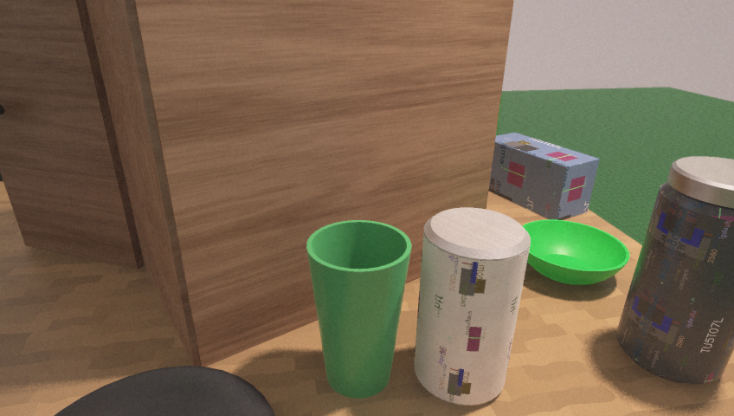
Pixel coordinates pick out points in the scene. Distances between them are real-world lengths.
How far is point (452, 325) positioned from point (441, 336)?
0.013 metres

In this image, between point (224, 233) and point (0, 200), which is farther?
point (0, 200)

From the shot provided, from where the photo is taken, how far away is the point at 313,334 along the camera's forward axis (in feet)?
1.235

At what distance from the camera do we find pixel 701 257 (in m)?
0.292

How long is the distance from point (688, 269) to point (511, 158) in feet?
1.087

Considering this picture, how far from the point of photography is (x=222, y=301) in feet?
1.087

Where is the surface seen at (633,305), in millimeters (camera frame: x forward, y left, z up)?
(343, -199, -73)

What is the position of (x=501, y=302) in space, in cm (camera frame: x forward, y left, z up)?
(27.5, -8.1, -5.6)

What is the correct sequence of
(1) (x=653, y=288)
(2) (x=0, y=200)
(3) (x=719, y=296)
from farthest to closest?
(2) (x=0, y=200) → (1) (x=653, y=288) → (3) (x=719, y=296)

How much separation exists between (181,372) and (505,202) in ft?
1.516

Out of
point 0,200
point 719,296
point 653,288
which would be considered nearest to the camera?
point 719,296

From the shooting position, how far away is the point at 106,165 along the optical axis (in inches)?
16.30

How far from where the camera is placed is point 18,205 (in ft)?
1.555

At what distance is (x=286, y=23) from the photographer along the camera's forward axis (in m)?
0.287

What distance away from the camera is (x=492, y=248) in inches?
10.38

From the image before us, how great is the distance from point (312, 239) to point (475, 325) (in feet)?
0.377

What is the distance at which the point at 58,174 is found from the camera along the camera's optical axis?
0.438m

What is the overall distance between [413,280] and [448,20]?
23.7 cm

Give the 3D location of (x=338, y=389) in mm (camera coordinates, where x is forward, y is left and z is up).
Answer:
(320, 20, -127)

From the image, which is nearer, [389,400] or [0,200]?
[389,400]

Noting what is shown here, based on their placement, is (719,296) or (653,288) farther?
(653,288)

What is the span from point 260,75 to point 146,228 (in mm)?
179

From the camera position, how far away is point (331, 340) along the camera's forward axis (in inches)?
11.74
